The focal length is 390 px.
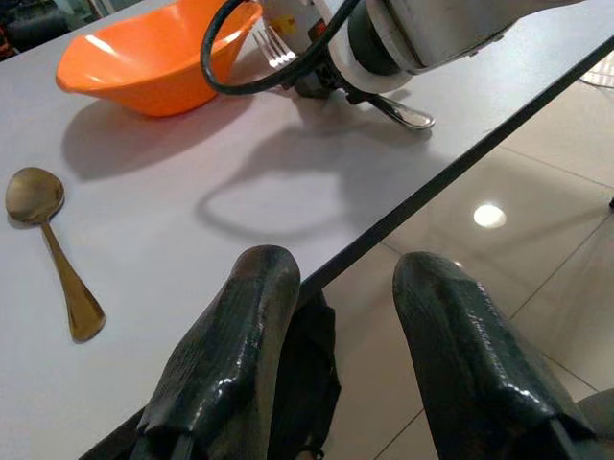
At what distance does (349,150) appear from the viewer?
25.4cm

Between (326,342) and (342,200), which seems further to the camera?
(326,342)

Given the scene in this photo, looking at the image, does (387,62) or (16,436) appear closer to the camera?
(16,436)

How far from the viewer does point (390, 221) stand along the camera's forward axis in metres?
0.219

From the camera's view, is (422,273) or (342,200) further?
(342,200)

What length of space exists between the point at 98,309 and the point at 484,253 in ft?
3.051

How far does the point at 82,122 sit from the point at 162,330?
0.274m

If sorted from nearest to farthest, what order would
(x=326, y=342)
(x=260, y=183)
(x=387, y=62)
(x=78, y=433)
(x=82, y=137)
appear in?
(x=78, y=433) → (x=387, y=62) → (x=260, y=183) → (x=82, y=137) → (x=326, y=342)

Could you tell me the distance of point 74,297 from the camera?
21.7 centimetres

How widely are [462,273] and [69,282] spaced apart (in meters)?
0.226

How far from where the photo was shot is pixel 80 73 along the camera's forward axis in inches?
12.91

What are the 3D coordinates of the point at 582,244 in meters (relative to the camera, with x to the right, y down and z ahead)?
(0.641, 0.032, 0.922)

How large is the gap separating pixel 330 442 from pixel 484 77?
758mm

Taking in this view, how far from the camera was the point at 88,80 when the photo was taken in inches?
12.88

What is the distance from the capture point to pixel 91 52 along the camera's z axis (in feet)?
1.177

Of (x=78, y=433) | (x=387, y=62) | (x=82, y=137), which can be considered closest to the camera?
(x=78, y=433)

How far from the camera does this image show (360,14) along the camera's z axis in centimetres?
20.1

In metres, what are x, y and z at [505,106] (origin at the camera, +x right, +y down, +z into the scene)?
(0.124, -0.080, 0.250)

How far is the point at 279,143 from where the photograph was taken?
0.908 feet

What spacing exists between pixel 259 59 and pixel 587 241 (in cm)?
91.7

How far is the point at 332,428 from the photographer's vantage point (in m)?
0.811

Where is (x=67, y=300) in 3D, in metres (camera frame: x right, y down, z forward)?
(-0.137, 0.039, 0.217)

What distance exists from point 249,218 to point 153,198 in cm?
7.9
